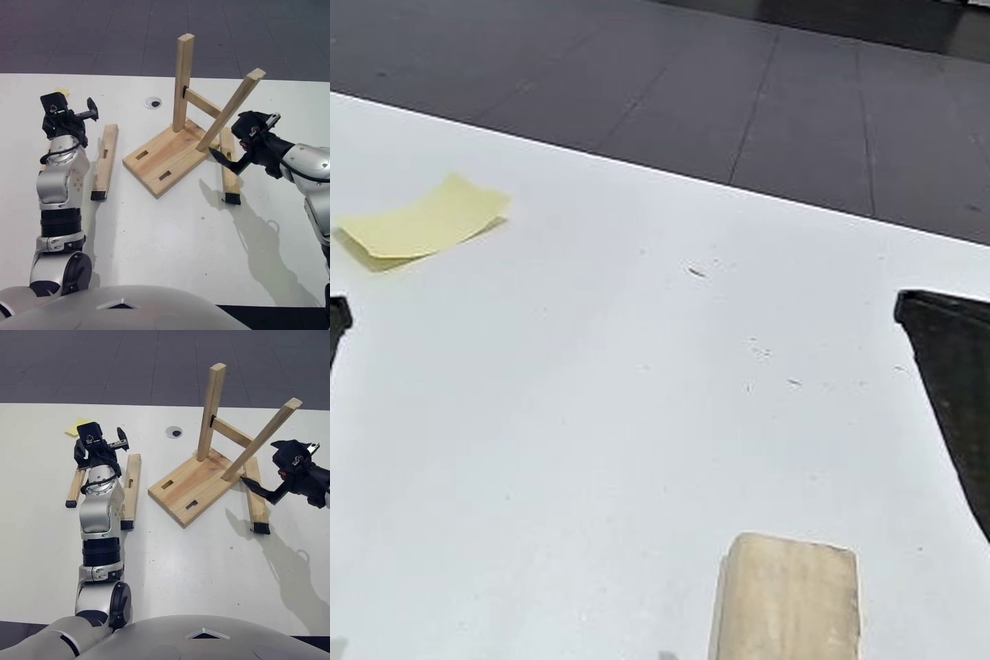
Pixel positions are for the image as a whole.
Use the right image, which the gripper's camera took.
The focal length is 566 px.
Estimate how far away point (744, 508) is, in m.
0.21
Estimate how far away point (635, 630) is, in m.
0.17
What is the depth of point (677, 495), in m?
0.21
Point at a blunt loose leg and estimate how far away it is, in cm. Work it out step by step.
Position in the image: (785, 622)
Edge pixels: (712, 629), (859, 629)
Apparent size = 859 − 712 = 147 px
Actual size ≈ 4.3 cm
Depth = focal length × actual size / apparent size = 566 × 4.3 / 147 = 16.6 cm
